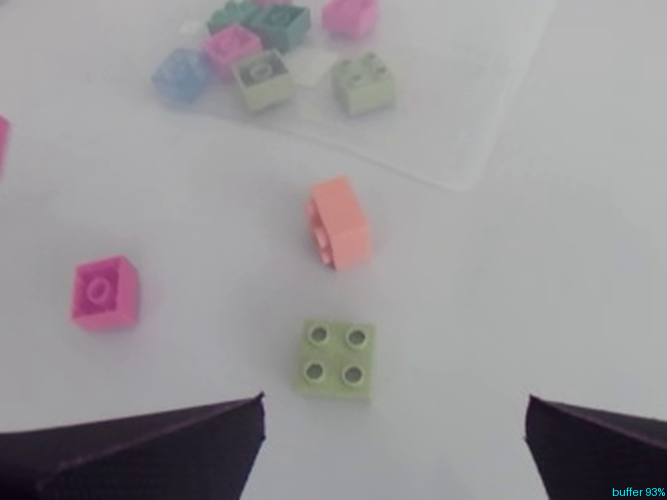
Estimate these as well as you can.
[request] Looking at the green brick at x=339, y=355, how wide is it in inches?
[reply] Around 1.2 in across.
